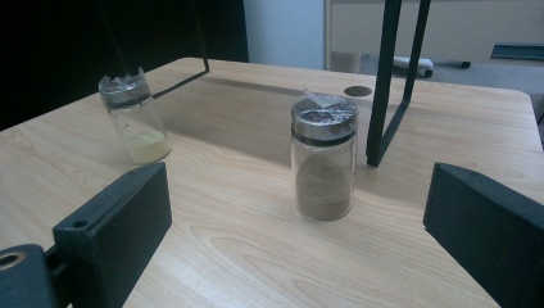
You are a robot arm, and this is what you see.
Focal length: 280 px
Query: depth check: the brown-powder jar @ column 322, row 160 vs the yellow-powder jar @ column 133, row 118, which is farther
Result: the yellow-powder jar
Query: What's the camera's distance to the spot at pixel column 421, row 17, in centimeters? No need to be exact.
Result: 40 centimeters
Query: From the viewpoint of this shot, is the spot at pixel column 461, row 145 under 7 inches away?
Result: no
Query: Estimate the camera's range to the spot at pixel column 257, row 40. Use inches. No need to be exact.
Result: 77 inches
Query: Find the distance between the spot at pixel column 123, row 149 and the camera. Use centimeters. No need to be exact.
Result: 47 centimeters
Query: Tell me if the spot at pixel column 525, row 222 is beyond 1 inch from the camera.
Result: yes
